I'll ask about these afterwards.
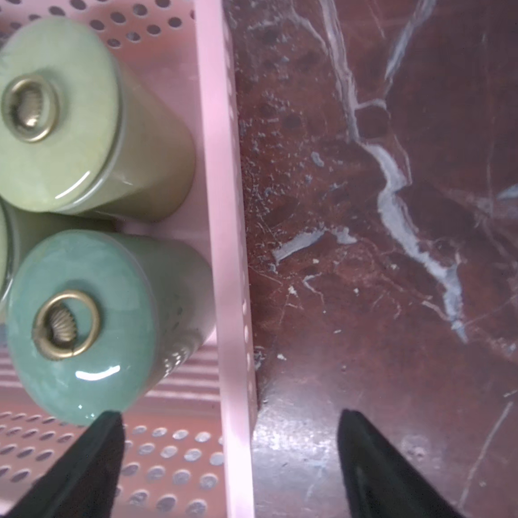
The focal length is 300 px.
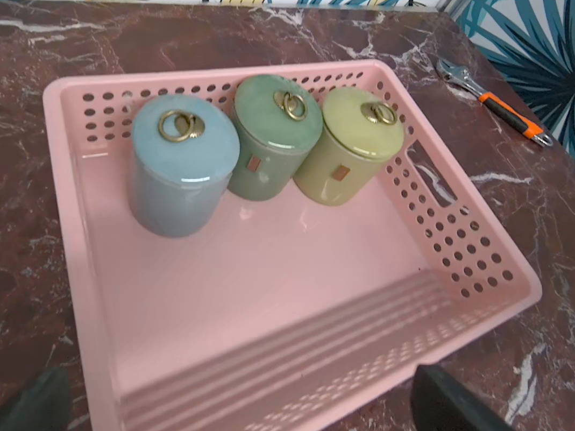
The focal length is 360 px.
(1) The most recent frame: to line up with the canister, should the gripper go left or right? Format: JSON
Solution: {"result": "left"}
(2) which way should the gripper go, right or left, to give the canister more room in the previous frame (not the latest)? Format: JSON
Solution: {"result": "right"}
